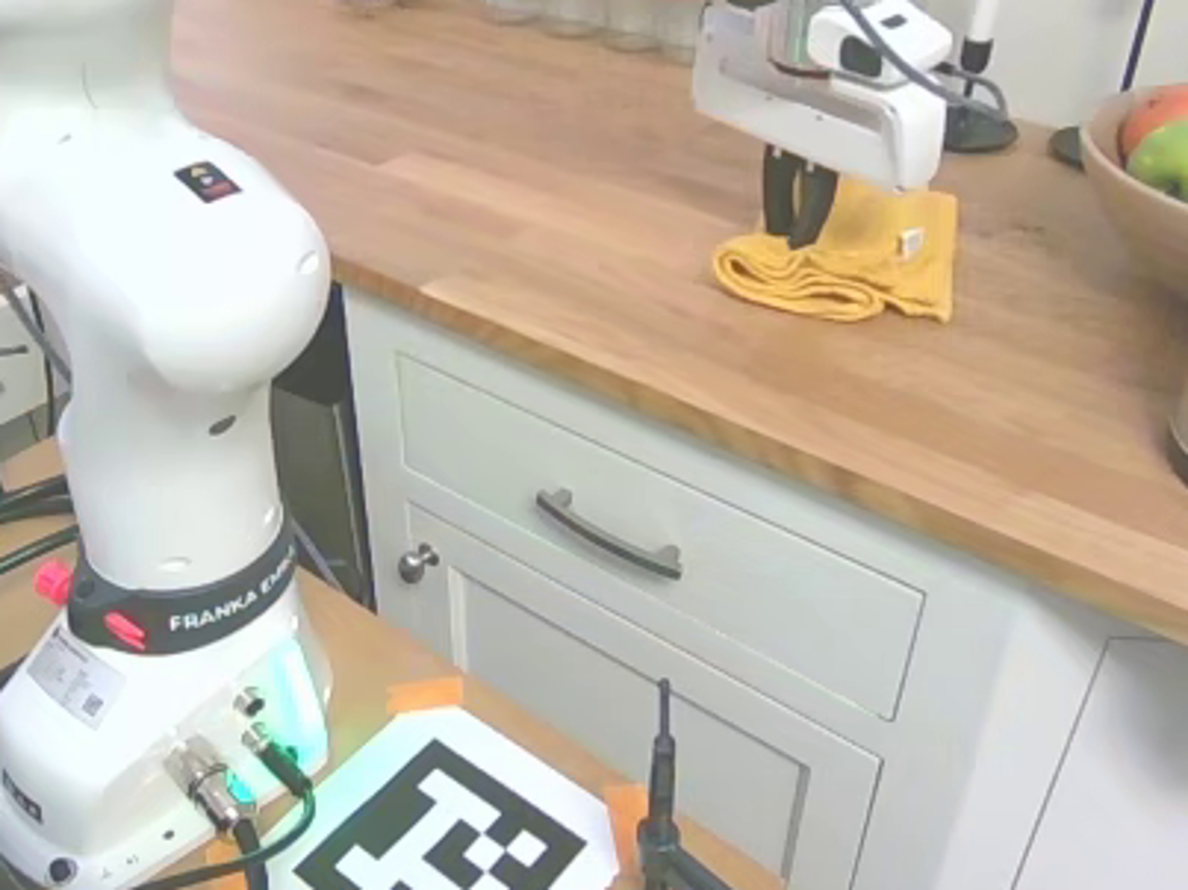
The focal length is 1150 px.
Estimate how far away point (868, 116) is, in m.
0.767
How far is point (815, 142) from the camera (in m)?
0.808
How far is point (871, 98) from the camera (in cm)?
75.2
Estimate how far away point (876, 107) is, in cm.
75.9
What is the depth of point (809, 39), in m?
0.750
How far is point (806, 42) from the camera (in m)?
0.753
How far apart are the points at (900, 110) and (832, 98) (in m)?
0.060
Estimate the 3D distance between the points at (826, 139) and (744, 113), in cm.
7.5
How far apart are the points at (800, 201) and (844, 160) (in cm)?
6.3
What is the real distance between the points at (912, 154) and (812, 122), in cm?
8.1
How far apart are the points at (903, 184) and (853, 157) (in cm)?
4.1
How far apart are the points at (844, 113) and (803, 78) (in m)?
0.037
